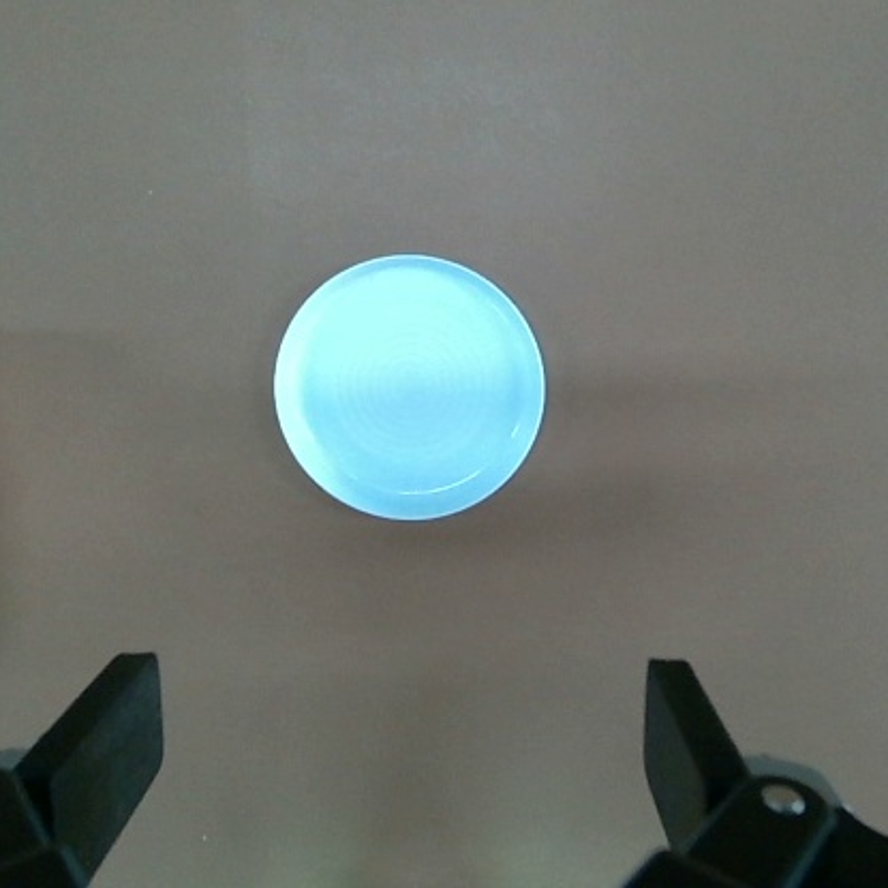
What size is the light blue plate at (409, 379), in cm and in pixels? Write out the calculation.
Real span ~ 18.4 cm
Opposite edges: (315, 292), (504, 481)
Apparent span = sqrt((504 - 315)**2 + (481 - 292)**2) = 267 px
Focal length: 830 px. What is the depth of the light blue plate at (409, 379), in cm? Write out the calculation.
Distance from the camera = focal length * real span / apparent span = 830 * 18.4 / 267 = 57.2 cm
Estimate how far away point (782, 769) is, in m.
0.637
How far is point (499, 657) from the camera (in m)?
0.619
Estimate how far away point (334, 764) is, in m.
0.634
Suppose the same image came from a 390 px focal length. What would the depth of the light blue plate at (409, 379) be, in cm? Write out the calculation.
Distance from the camera = focal length * real span / apparent span = 390 * 18.4 / 267 = 26.9 cm
